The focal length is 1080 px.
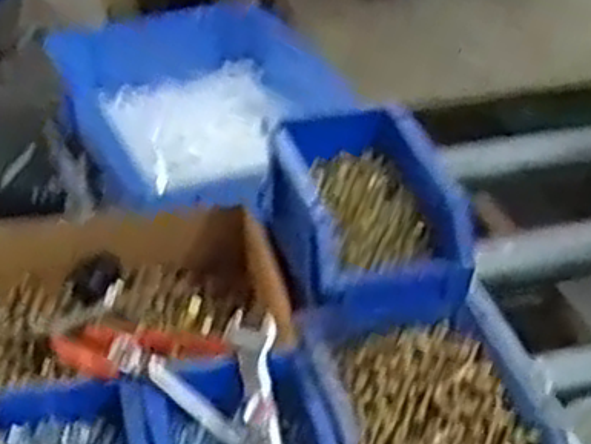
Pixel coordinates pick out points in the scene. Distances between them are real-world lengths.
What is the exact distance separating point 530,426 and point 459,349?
6.9 centimetres

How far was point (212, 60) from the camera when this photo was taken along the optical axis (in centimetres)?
106.2

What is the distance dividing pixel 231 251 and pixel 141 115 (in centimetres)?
19.1

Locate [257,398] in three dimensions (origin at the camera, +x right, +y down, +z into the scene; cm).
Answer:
(-2.2, 10.3, 62.0)

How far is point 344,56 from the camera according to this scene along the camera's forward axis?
121.1cm

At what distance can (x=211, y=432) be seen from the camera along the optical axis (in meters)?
0.629

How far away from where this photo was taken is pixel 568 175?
1347mm

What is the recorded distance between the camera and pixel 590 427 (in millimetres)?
744

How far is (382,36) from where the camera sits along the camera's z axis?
125.3 centimetres

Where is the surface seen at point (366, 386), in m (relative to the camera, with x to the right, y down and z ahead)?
(0.042, 0.098, 0.632)

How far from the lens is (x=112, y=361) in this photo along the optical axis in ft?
2.080

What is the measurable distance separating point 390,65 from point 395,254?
550 millimetres

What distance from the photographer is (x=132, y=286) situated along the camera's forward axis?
781 millimetres

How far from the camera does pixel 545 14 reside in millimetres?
1354

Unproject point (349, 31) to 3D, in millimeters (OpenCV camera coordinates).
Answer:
(62, -216, 1244)

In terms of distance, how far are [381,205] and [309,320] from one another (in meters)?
0.117
